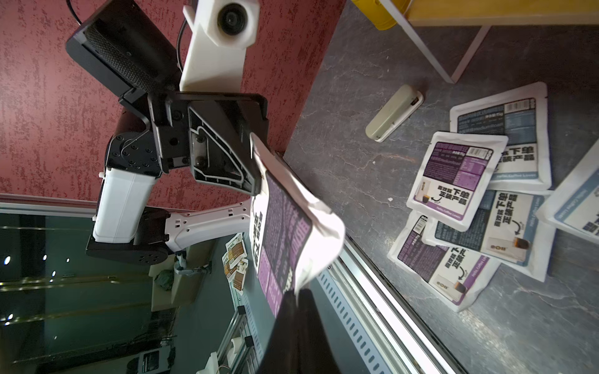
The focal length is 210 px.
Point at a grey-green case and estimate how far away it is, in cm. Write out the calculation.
Location: (393, 113)
Edges: (384, 104), (402, 122)
Apparent size = sqrt((402 - 384)^2 + (122 - 104)^2) = 25 px
Real size: about 4.7 cm
Depth = focal length * real size / apparent size = 210 * 4.7 / 25 = 39.5 cm
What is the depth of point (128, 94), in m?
0.212
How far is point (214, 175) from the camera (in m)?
0.174
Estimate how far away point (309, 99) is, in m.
0.655
